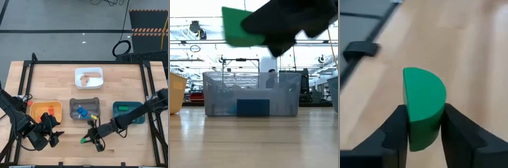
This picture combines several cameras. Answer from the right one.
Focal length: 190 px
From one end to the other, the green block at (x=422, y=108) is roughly 0.04 m.
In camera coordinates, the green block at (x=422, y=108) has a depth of 0.09 m.
